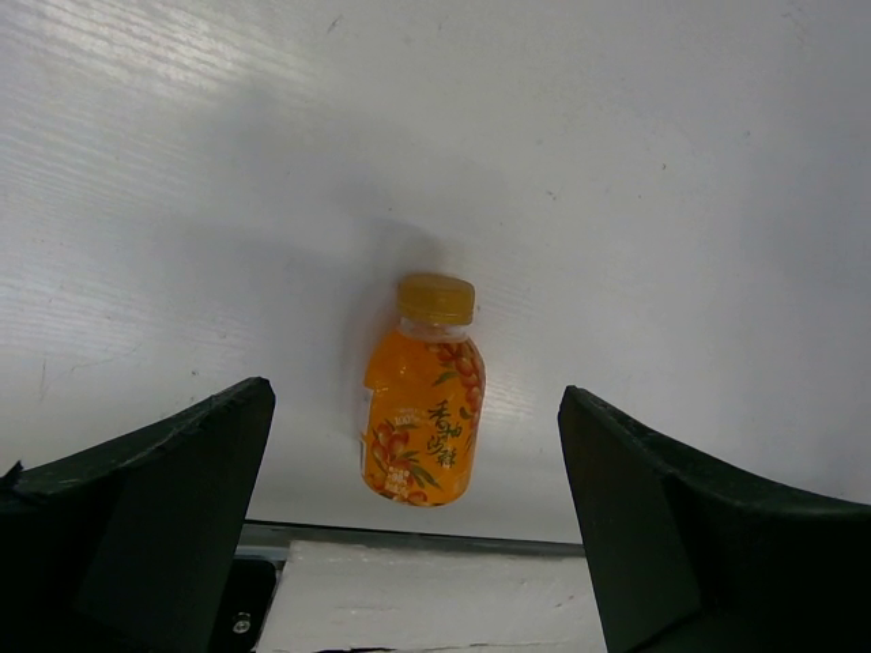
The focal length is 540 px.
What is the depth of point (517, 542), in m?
0.40
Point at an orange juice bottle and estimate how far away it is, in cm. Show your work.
Position in the image: (425, 374)
Endpoints: (416, 505), (431, 276)
Size in the image = √((431 - 416)² + (505 - 276)²) = 229 px
Actual size ≈ 11.8 cm
Depth = focal length · actual size / size in the image = 540 · 11.8 / 229 = 27.8 cm
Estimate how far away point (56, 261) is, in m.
0.24
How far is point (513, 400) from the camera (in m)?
0.35
